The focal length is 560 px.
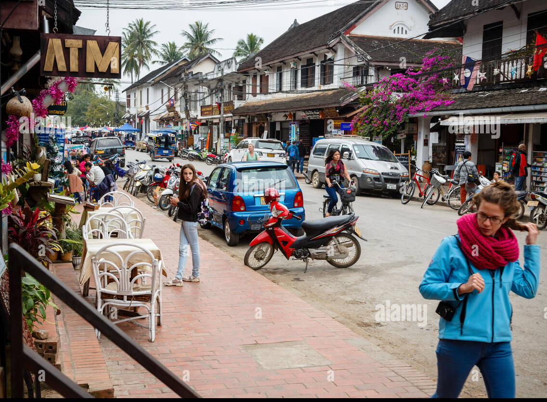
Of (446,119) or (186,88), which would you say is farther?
(186,88)

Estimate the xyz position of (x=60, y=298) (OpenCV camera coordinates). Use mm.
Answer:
(-779, 357, 2033)

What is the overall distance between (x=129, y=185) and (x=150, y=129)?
189ft

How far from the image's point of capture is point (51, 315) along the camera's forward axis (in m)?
5.65

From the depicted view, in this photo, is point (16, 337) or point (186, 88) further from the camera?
point (186, 88)

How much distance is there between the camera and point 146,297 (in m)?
6.15

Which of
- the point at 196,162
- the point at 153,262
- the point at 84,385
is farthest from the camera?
the point at 196,162

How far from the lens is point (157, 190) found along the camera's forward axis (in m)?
17.8

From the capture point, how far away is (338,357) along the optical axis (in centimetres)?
552

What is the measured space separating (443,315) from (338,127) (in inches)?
1086

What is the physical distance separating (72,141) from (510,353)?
165ft

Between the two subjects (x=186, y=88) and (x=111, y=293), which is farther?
(x=186, y=88)

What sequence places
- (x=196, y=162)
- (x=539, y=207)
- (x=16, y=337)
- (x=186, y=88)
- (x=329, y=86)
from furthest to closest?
(x=186, y=88) → (x=196, y=162) → (x=329, y=86) → (x=539, y=207) → (x=16, y=337)

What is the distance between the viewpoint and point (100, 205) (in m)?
10.7

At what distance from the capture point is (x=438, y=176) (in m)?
17.8

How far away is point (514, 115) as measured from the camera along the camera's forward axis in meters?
18.1

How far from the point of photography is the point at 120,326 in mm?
6482

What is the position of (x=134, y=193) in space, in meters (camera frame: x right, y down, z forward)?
(-5.01, -0.26, 20.10)

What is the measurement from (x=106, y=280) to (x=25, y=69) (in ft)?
9.88

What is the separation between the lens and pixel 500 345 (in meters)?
3.37

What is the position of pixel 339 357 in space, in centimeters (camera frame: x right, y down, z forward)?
(64, 154, 552)

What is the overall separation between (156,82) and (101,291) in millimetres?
64514
